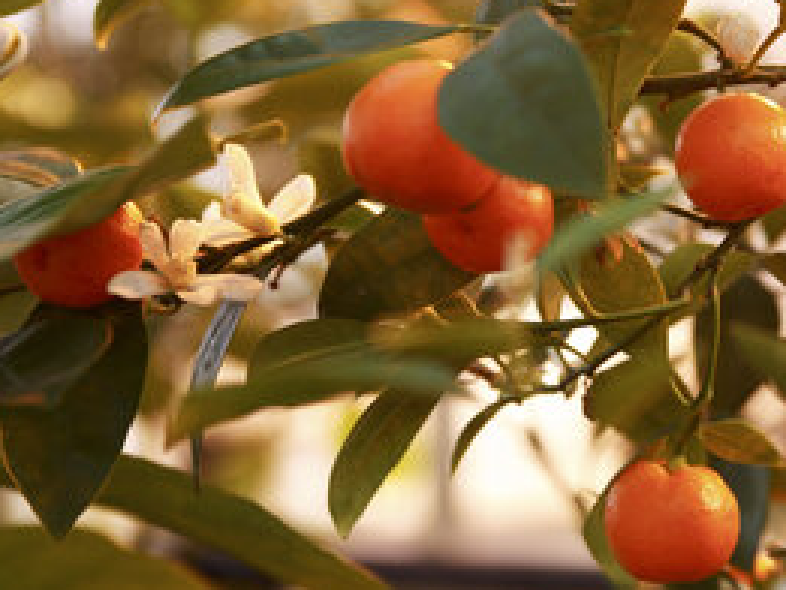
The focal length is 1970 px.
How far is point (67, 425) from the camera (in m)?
0.47
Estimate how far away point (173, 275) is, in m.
0.47
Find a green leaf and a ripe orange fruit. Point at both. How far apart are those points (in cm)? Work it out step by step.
Green leaf: at (293, 55), depth ≈ 45.6 cm
Ripe orange fruit: at (411, 142), depth ≈ 42.3 cm
Offset in the image plane ≈ 3.9 cm
Depth offset = 45.6 - 42.3 = 3.3 cm
Total distance = sqrt(offset in the image plane^2 + depth offset^2) = sqrt(3.9^2 + 3.3^2) = 5.1 cm
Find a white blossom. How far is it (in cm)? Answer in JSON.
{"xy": [179, 269], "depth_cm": 47.4}
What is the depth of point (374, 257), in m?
0.50
